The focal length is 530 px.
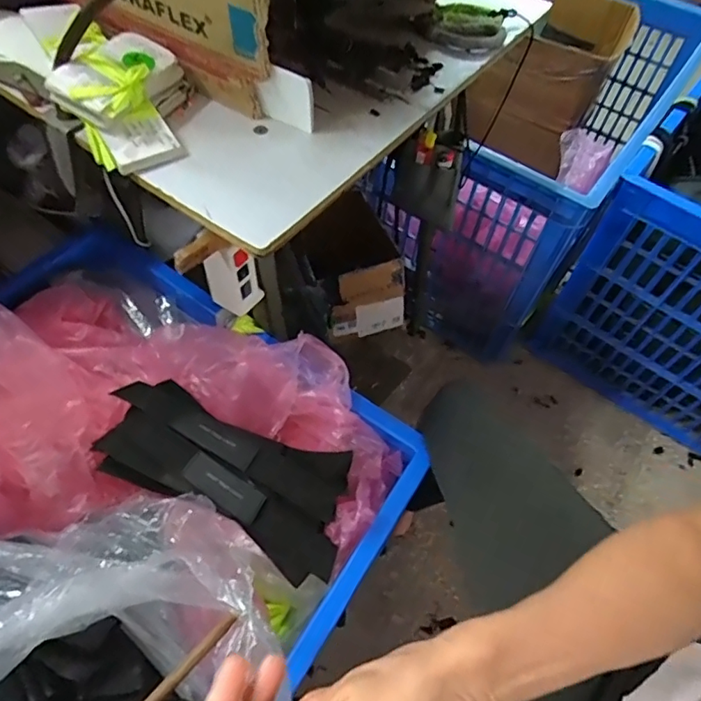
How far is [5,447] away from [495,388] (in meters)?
0.933

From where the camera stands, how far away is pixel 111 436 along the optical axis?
2.148 feet

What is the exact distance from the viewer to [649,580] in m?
0.309

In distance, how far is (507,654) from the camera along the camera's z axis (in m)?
0.283

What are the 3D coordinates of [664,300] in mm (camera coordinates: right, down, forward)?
(570, -91, 968)

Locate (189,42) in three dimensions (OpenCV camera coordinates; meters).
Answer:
(-0.157, -0.300, 0.521)

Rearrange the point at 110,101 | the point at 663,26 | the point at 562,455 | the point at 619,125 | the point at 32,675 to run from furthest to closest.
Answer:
the point at 619,125
the point at 663,26
the point at 562,455
the point at 110,101
the point at 32,675

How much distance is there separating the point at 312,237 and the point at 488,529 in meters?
0.514

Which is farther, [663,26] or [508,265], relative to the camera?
[663,26]

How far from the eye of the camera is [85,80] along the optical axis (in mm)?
476

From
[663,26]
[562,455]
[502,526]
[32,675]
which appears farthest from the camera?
[663,26]

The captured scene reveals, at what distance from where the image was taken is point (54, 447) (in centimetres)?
63.6

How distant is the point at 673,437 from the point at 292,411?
0.909 meters

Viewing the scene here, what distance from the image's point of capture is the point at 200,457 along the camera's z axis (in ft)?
2.059

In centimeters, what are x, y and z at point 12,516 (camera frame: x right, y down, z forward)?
(-38.6, 19.0, 60.9)

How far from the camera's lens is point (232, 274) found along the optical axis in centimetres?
59.3

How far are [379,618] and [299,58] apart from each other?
0.870 metres

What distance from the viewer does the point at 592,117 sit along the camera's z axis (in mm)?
1485

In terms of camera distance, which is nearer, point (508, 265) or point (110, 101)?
point (110, 101)

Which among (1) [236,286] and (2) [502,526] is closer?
(1) [236,286]

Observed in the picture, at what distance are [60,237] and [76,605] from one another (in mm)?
678

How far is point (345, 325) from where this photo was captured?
102.2 cm

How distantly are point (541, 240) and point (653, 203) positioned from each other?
0.578 feet
